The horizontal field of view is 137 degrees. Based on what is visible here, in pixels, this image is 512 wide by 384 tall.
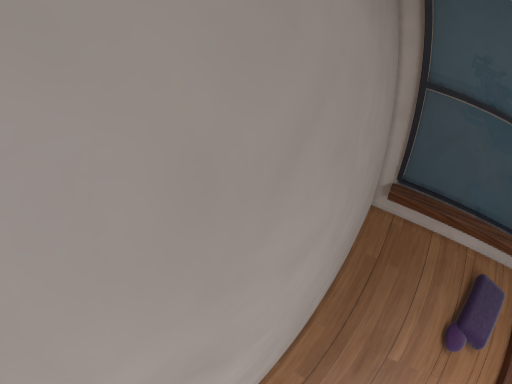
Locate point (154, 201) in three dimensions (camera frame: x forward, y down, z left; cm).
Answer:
(13.7, 0.7, 7.0)

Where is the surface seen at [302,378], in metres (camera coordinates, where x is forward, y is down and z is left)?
(1.267, 1.543, -0.385)

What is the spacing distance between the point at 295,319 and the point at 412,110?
1.600 metres

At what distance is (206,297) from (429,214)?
2129 mm

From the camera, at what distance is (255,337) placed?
48.0cm

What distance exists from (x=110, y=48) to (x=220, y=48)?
7.9 cm

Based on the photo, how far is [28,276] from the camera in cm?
6.9

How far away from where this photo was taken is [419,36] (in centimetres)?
80.7

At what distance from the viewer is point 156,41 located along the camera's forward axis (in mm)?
94

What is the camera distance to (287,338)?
3.489ft

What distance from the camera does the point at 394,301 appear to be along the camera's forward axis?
1484 mm

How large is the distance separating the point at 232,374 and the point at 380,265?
5.908 ft

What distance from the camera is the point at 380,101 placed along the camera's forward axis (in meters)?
0.728

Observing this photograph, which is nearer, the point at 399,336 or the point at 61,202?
the point at 61,202

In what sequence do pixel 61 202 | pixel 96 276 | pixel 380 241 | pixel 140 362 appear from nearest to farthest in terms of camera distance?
pixel 61 202
pixel 96 276
pixel 140 362
pixel 380 241

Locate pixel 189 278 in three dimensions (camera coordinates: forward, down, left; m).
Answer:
(0.194, 0.086, 0.066)

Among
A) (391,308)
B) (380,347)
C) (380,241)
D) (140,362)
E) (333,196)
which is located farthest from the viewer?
(380,241)

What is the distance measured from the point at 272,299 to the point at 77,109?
48.2 centimetres

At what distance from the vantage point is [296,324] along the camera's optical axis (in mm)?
1054

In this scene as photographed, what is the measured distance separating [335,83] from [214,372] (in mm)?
639

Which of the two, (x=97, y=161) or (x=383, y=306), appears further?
(x=383, y=306)

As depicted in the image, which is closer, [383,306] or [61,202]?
[61,202]

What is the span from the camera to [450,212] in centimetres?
138.3
